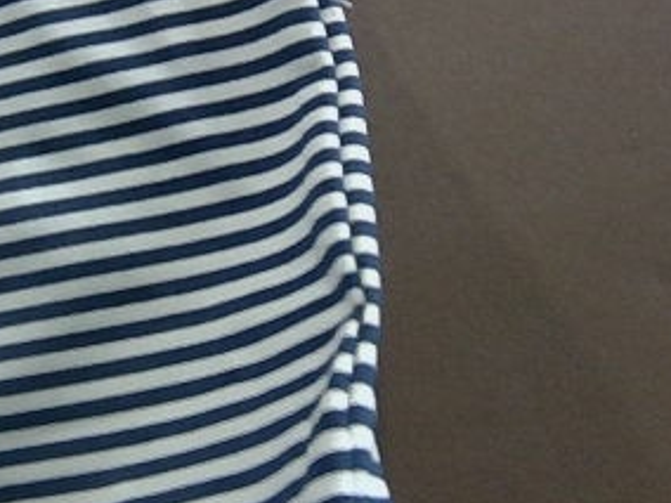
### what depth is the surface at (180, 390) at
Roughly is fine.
about 20 cm

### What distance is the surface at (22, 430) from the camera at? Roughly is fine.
about 20 cm

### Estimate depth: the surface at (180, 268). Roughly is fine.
about 20 cm

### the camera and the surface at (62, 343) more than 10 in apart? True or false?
false

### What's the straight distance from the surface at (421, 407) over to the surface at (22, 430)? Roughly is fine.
about 7 cm

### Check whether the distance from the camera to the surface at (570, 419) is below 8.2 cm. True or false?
false

